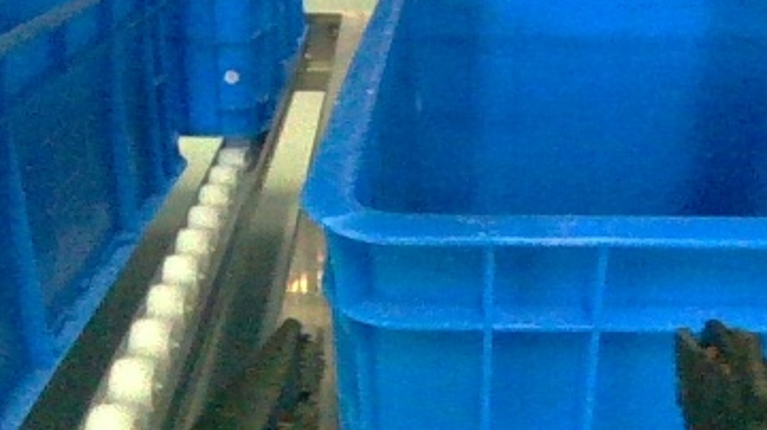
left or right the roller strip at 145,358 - left
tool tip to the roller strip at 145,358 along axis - 258 mm
